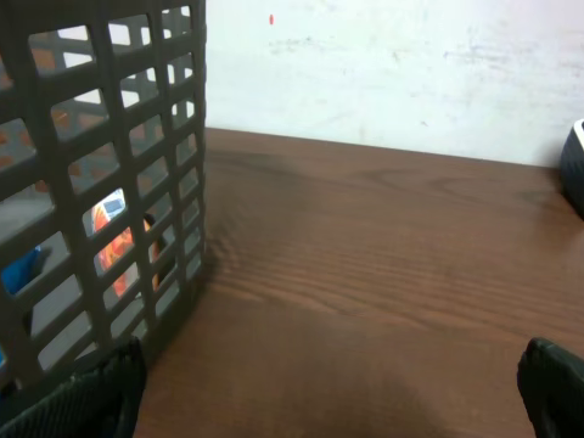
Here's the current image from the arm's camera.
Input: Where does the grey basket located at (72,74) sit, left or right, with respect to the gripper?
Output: left
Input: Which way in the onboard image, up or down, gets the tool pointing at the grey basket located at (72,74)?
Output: up
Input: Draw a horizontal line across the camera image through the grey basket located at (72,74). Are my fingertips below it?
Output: yes
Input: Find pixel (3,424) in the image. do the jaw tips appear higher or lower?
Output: higher
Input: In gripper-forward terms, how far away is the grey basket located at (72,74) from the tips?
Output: about 3.1 inches
